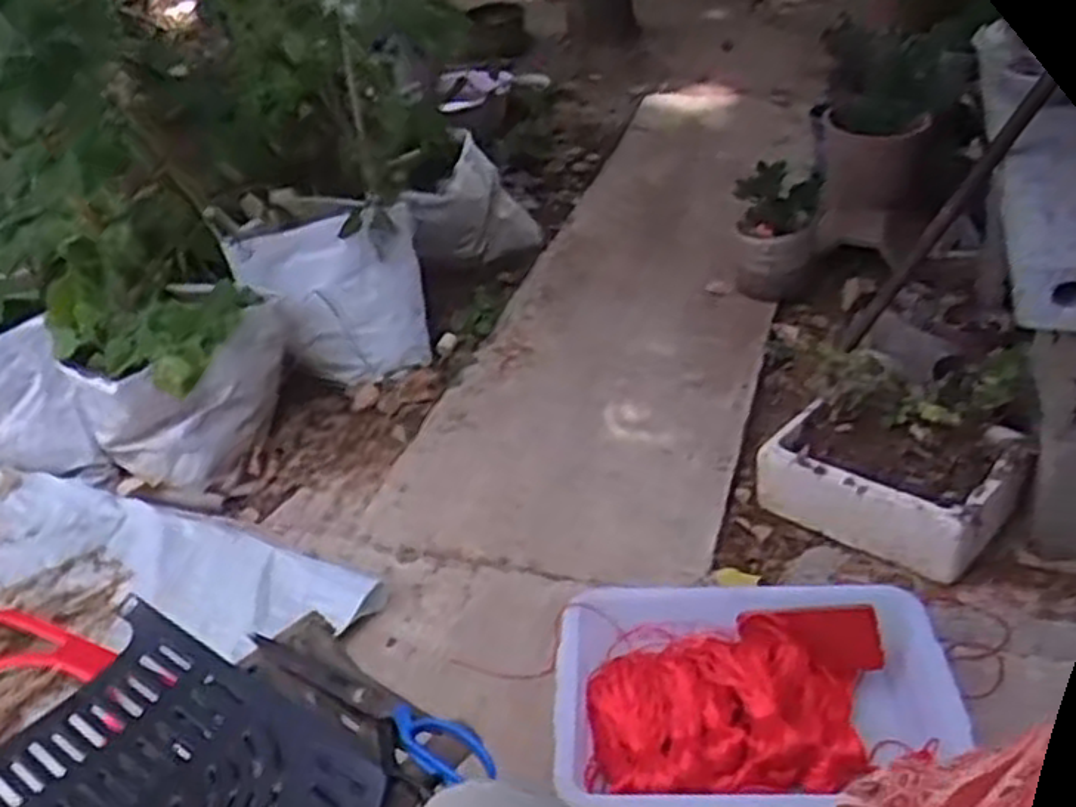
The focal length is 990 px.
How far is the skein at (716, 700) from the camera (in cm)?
109.5
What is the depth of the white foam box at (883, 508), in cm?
137.1
